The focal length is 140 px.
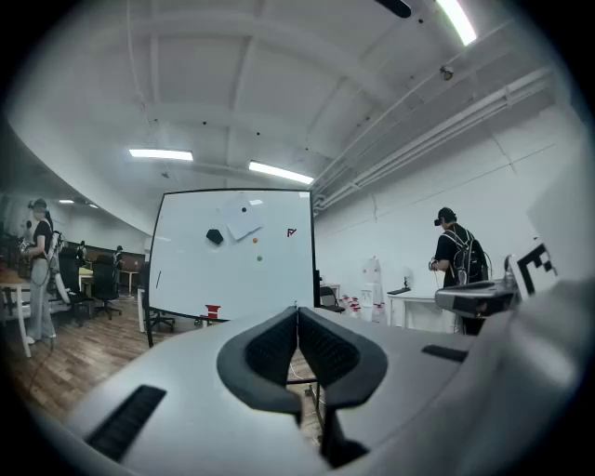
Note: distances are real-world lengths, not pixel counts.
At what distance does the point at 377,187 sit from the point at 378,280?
2.011 meters

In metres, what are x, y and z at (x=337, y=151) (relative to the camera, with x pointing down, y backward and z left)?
(-2.072, -2.971, -0.958)

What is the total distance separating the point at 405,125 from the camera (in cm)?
185.1

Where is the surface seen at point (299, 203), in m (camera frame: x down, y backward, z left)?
(-0.251, -0.993, -0.016)

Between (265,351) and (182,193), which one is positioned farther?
(182,193)

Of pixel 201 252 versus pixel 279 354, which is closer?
pixel 279 354

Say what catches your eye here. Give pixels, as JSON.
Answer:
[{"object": "backpack", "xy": [458, 260]}]

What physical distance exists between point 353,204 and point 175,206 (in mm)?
3569

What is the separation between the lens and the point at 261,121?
222.4cm

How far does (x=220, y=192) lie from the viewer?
0.946m

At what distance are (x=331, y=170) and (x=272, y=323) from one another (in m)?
3.946

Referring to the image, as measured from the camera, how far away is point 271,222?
0.933 metres

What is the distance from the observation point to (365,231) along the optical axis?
9.848ft

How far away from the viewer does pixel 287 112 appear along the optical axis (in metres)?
2.094

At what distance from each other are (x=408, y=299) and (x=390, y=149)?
2807 millimetres

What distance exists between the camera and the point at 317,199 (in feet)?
13.124

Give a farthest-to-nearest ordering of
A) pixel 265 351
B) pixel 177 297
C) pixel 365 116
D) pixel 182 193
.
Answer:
1. pixel 365 116
2. pixel 182 193
3. pixel 177 297
4. pixel 265 351

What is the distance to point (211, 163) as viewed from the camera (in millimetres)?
3090
